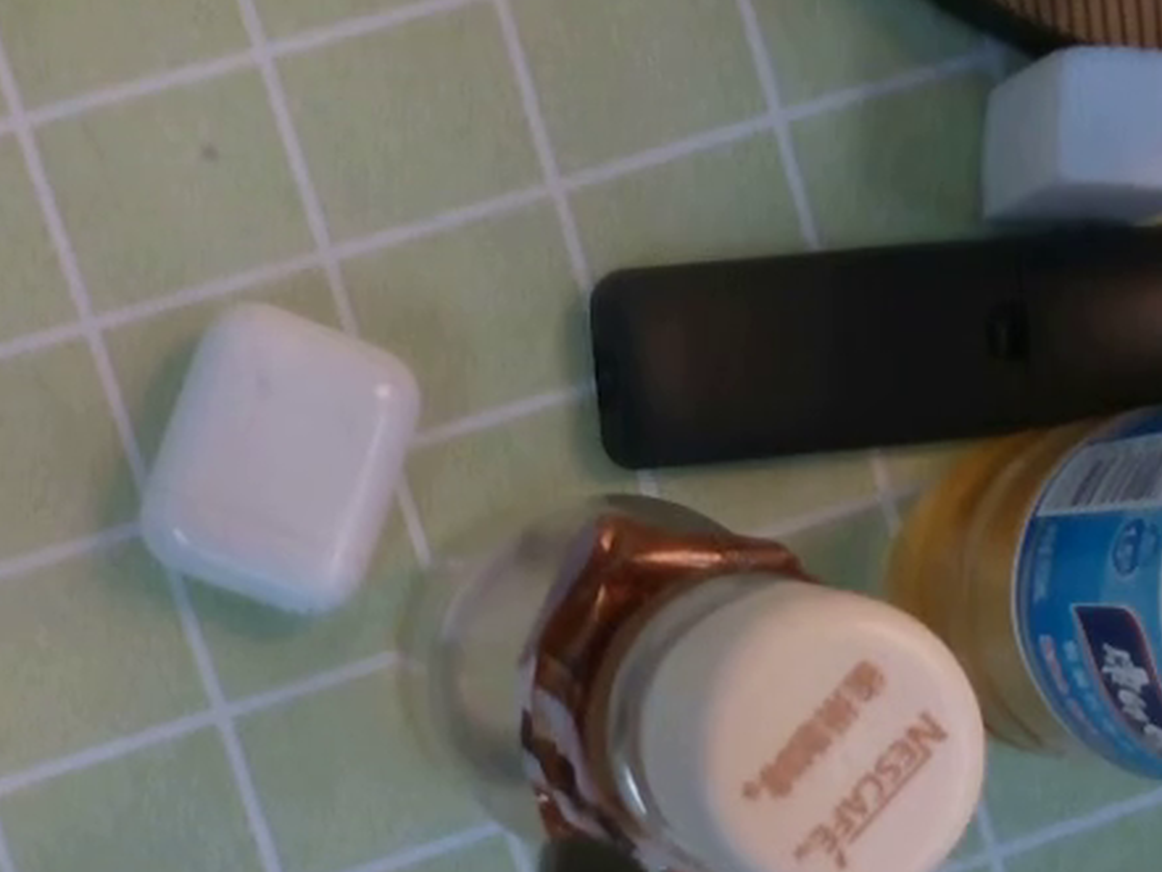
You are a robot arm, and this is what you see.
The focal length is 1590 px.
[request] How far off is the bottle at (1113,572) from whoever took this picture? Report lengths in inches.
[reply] 9.3 in.
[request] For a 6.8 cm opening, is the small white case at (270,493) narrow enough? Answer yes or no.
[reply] Yes.
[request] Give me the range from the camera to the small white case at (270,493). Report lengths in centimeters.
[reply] 29.1 cm.
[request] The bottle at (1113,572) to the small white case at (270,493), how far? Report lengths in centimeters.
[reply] 14.3 cm.
